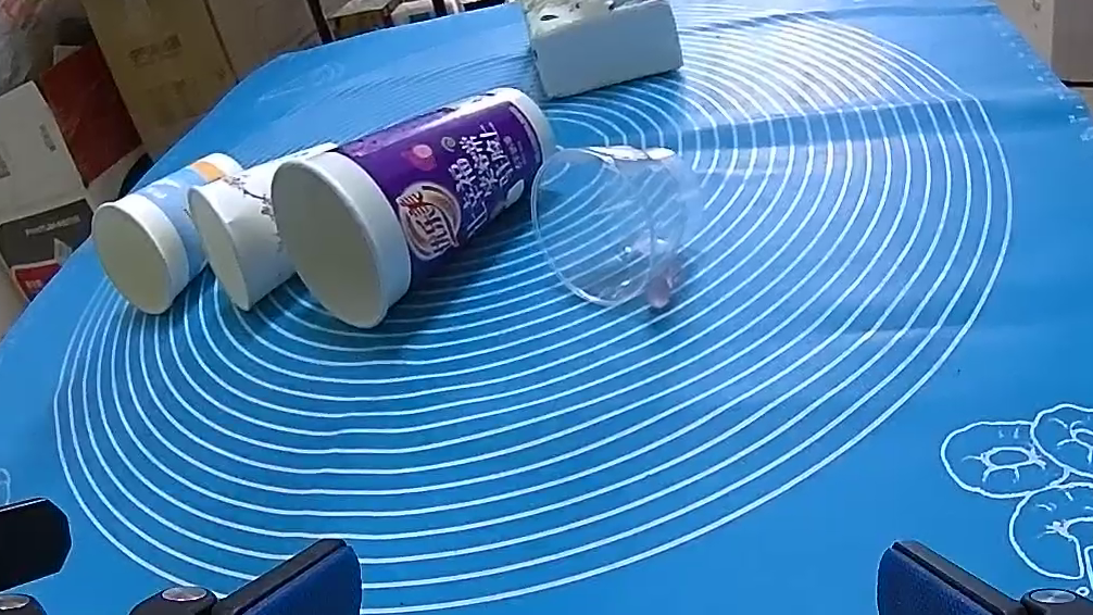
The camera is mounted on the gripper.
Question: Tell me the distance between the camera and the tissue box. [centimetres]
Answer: 46.7 cm

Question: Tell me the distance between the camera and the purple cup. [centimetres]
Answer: 29.7 cm

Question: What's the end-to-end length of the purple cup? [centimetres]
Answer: 11.9 cm

